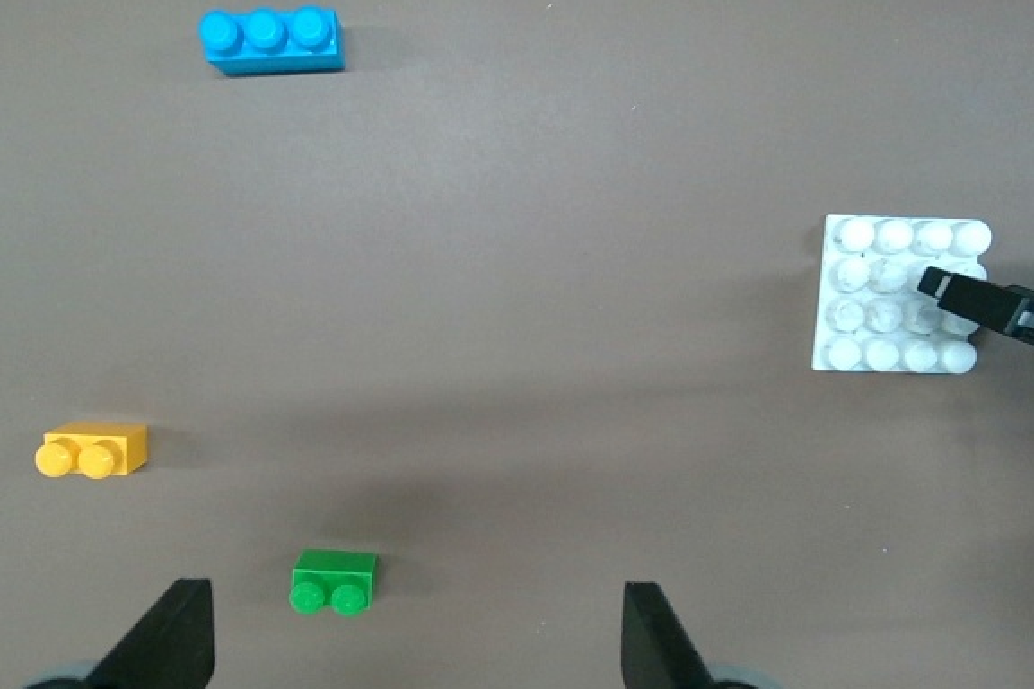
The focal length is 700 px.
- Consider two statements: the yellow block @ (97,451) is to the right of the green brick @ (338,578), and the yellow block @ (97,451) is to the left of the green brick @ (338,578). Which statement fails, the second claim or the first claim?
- the first claim
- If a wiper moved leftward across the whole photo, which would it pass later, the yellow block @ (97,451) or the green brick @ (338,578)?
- the yellow block
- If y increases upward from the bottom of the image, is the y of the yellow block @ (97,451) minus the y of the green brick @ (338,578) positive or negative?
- positive
